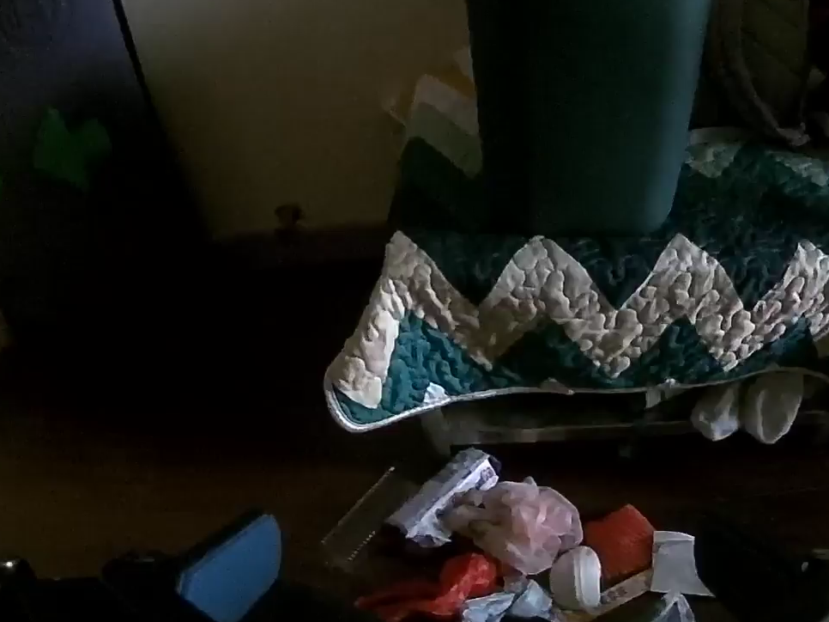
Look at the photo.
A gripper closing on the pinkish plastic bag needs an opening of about 10.5cm.
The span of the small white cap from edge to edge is 6.6cm.
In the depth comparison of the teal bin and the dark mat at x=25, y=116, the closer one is the teal bin.
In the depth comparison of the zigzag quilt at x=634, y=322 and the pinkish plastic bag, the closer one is the zigzag quilt.
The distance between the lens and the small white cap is 75.7cm.
